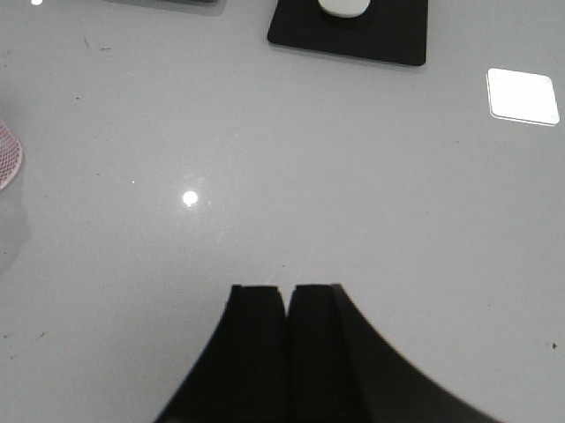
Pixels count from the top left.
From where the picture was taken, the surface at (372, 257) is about 33.1 centimeters away.
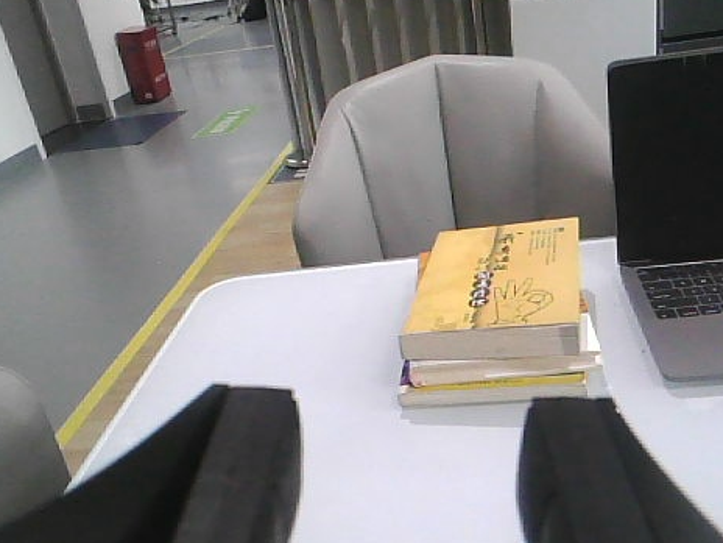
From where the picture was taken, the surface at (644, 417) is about 57.2 centimeters away.
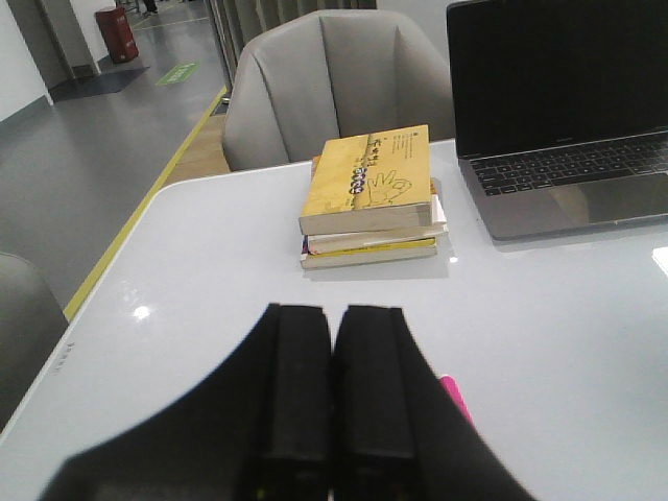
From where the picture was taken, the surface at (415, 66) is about 101.0 centimeters away.
